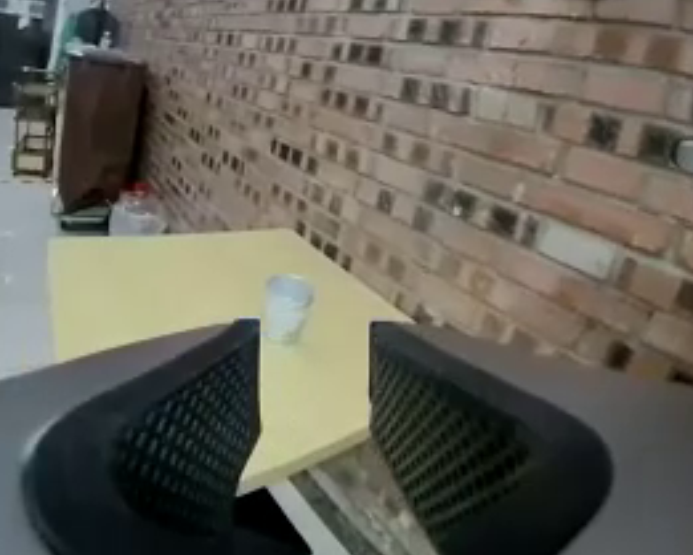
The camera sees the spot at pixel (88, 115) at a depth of 169.2 centimetres.
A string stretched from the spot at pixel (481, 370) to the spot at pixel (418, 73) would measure 75.3 centimetres.
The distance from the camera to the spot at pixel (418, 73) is 70.4 centimetres.
